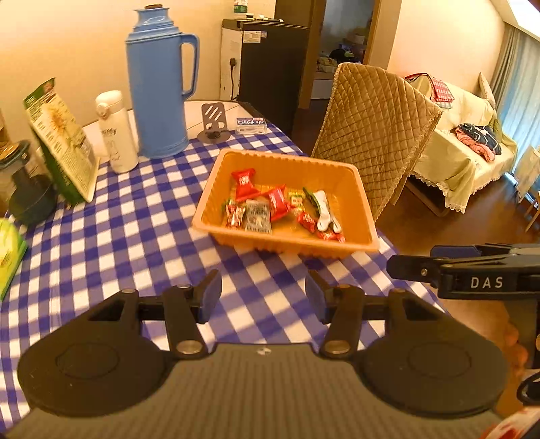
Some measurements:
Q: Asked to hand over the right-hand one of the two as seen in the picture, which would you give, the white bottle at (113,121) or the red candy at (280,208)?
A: the red candy
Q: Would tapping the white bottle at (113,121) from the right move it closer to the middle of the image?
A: no
